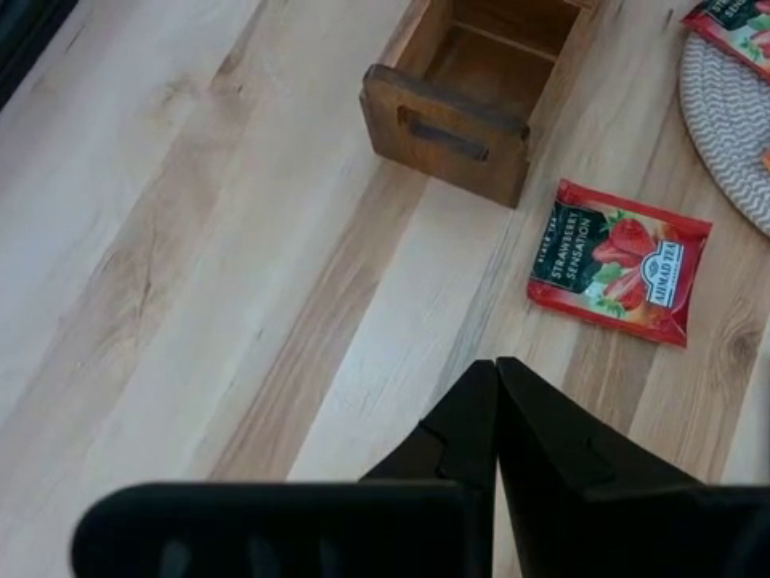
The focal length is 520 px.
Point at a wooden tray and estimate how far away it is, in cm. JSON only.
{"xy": [453, 61], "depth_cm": 27.2}
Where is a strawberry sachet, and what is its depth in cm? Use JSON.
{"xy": [620, 251], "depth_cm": 24.5}
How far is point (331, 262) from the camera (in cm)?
25.1
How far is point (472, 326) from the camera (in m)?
0.24
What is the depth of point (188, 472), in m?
0.23
